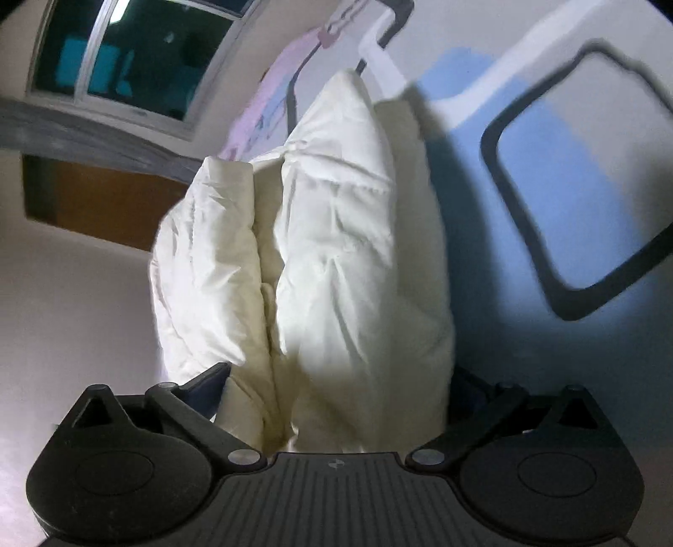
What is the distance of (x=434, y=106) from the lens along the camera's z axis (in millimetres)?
188

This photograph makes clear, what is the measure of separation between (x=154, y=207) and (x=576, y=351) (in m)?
2.640

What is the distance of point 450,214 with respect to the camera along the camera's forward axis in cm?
16.2

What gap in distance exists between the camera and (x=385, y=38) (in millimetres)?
263

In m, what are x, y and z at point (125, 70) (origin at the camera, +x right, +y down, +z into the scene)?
(-1.361, -1.403, 1.277)

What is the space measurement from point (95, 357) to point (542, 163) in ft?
8.813

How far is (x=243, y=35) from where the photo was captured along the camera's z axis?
1315 mm

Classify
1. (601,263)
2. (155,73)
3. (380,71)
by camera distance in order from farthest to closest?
(155,73) → (380,71) → (601,263)

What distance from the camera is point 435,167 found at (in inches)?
6.98

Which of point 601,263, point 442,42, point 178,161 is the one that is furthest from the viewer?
point 178,161

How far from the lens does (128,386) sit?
1944 mm

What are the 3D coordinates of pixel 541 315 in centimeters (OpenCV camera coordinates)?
(8.4, 1.0, 11.2)

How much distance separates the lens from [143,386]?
2026mm

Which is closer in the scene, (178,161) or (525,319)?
(525,319)

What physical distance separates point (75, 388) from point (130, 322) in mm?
740

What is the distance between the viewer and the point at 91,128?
4.605 ft

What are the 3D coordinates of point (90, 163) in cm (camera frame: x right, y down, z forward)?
(-171.2, -88.1, 153.2)

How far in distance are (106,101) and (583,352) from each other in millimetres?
2464

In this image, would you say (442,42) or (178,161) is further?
(178,161)

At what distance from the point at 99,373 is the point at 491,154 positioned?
263.0 centimetres

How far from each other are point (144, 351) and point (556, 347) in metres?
2.675

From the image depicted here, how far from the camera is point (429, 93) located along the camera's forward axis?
193 millimetres

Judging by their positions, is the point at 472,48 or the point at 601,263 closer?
the point at 601,263
